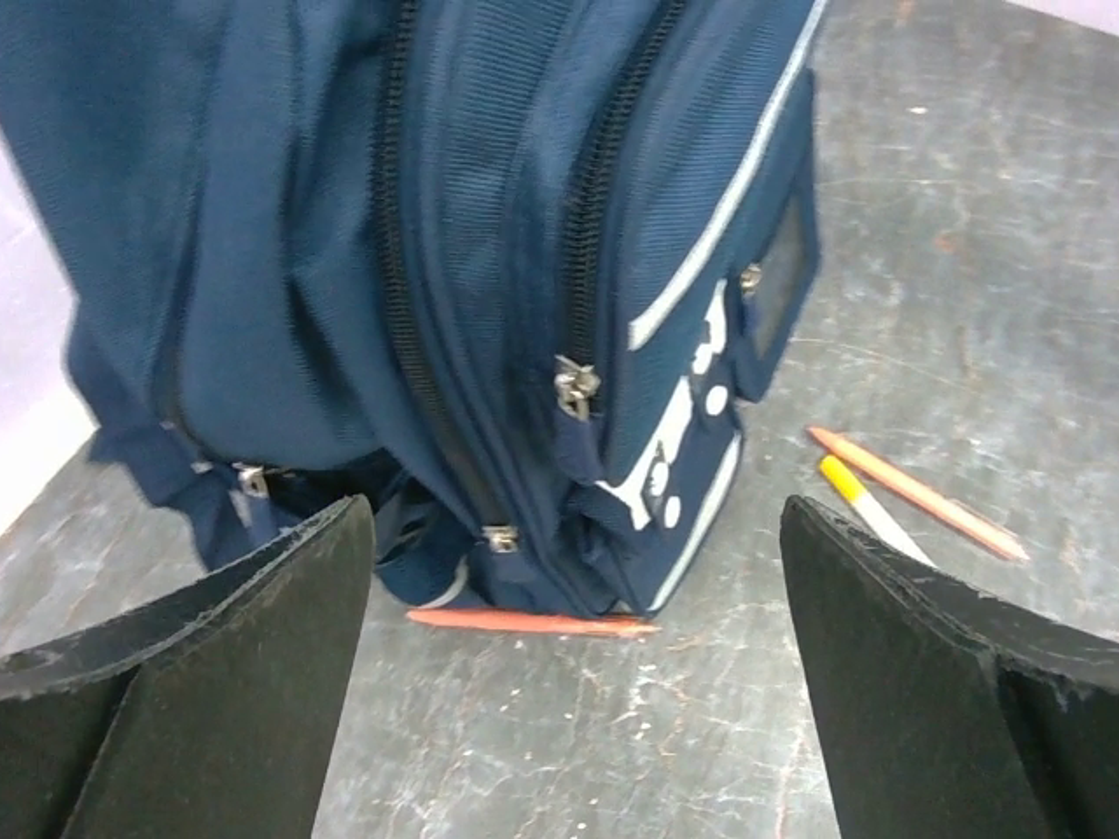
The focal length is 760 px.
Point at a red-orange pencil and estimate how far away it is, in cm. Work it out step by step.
Location: (614, 628)
Edge pixels: (408, 614), (655, 630)
Size in pixels = √((655 - 408)² + (630 - 614)²) = 248 px
Physical size ≈ 14.6 cm
Depth = focal length × physical size / size in pixels = 760 × 14.6 / 248 = 44.7 cm
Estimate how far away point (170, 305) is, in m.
0.176
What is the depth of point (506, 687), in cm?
42.9
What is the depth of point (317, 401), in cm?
17.9
